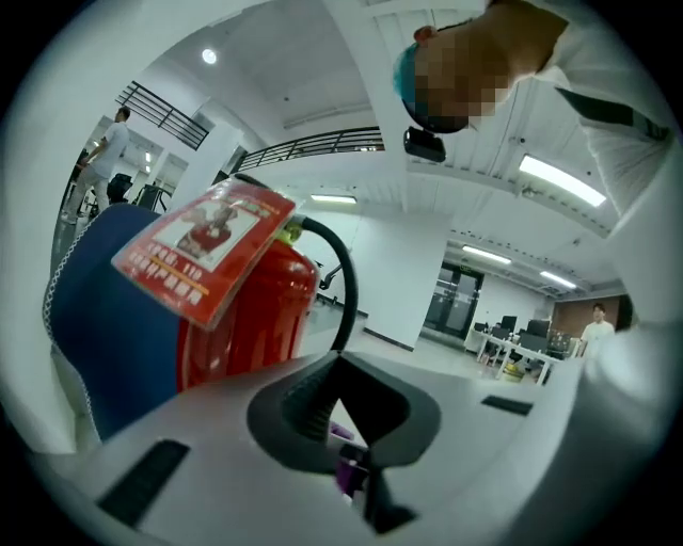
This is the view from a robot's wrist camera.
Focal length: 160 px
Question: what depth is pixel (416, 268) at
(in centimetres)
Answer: approx. 288.6 cm

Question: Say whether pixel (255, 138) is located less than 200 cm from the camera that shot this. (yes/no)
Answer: no

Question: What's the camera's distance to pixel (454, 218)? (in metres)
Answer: approx. 2.731 m

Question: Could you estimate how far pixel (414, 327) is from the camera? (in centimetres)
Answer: approx. 275.5 cm

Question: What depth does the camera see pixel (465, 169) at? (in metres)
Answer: approx. 1.617 m

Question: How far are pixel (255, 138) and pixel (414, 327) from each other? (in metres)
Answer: approx. 7.144 m

